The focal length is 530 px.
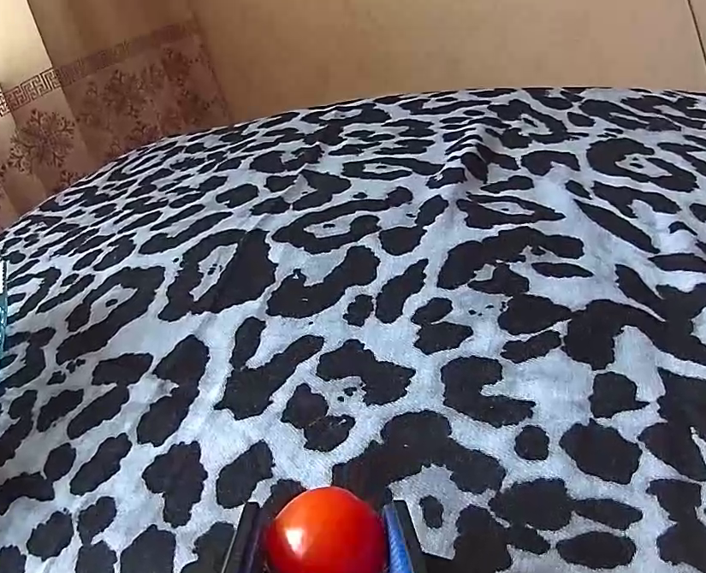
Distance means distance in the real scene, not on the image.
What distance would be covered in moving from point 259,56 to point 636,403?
1.65 meters

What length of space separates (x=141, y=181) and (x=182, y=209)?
125 mm

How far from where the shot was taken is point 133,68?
4.175 feet

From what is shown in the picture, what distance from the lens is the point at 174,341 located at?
0.25m

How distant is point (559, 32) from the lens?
1.33 meters

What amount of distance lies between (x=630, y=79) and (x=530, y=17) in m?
0.34

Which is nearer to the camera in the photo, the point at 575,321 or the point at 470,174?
the point at 575,321

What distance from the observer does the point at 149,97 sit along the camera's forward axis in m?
1.34

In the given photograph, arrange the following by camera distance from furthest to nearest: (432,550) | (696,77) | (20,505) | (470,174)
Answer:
(696,77) > (470,174) > (20,505) > (432,550)

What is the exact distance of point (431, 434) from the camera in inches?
6.72

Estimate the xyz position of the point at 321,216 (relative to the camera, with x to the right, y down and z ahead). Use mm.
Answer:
(-18, -40, 301)

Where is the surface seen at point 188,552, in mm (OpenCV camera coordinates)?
(-54, 85, 150)

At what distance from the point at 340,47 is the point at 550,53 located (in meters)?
0.62

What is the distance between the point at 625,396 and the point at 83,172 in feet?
3.84

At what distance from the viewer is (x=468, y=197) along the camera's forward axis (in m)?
0.29

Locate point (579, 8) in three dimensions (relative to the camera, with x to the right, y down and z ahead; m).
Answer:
(0.651, -0.835, 1.280)

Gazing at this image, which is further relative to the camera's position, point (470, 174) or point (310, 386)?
point (470, 174)

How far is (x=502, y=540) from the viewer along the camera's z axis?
0.433ft

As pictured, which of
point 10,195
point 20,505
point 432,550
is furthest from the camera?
point 10,195

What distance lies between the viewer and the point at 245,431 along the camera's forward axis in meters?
0.19

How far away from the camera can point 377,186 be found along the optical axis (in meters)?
0.33

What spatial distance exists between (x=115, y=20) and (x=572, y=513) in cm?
146.6

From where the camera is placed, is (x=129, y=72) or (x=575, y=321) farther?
(x=129, y=72)
